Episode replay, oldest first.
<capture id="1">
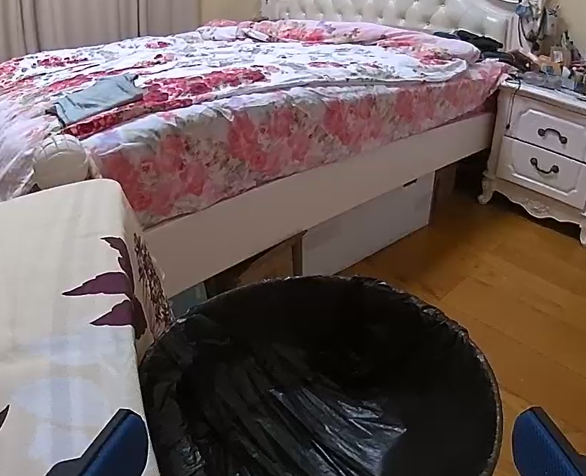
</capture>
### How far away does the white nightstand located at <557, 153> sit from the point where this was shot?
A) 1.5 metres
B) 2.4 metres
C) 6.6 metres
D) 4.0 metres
A)

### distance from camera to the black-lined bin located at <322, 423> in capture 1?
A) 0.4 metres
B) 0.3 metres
A)

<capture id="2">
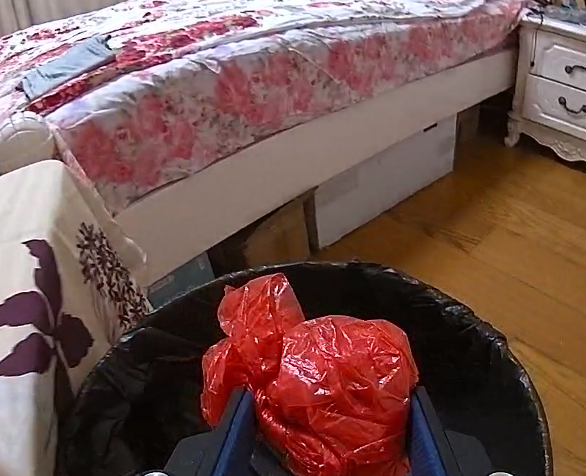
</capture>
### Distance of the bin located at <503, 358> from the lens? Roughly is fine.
0.2 metres.

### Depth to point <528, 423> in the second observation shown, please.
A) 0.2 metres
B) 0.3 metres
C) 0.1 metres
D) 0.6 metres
A)

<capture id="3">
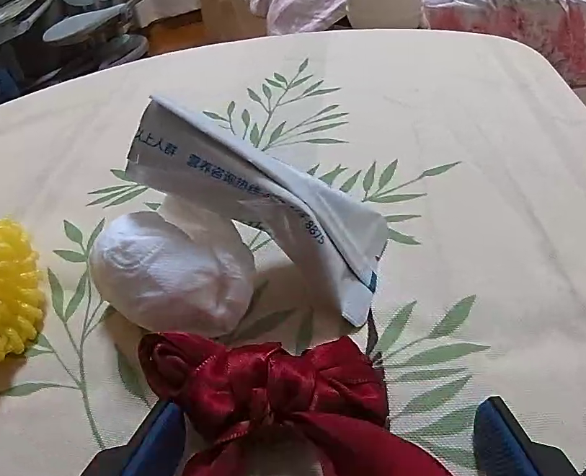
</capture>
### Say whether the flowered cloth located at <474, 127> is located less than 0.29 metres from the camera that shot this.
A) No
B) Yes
B)

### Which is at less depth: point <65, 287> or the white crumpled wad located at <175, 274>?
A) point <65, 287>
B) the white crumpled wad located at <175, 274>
B)

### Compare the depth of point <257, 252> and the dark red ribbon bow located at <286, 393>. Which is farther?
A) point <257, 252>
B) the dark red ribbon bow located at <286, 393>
A)

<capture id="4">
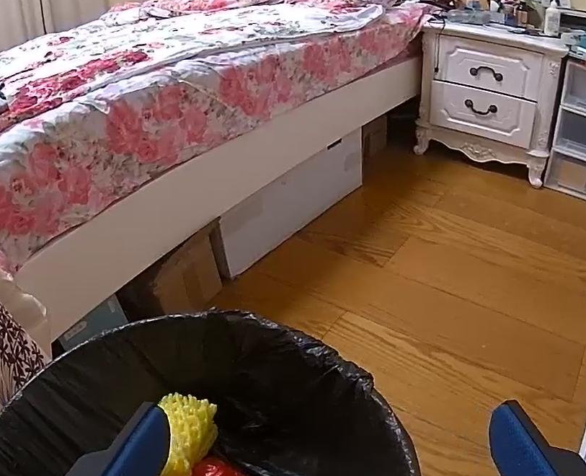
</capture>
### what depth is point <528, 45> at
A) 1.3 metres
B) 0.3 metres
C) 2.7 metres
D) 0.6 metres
A)

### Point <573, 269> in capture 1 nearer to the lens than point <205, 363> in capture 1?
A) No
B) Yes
A)

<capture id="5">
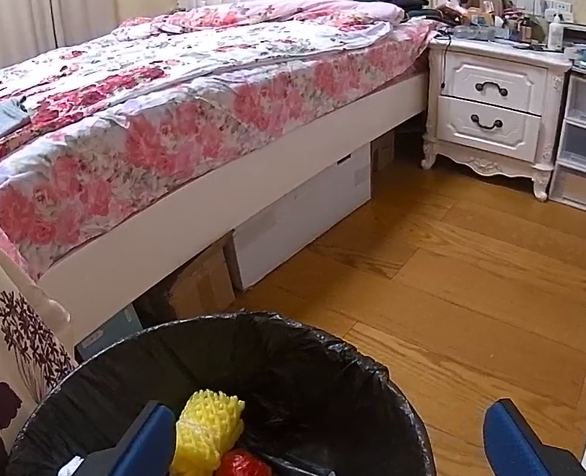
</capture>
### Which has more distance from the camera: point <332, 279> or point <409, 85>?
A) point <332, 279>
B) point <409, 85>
B)

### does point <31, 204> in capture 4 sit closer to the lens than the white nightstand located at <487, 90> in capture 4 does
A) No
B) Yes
B)

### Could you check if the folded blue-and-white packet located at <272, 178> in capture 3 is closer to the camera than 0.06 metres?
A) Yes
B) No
B)

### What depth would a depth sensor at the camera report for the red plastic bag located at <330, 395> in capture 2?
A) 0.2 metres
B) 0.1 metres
B)

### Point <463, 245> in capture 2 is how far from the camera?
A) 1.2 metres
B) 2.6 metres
A)

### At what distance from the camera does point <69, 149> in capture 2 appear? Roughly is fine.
0.6 metres.

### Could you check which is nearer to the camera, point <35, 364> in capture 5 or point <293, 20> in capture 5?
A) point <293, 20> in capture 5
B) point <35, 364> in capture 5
B)

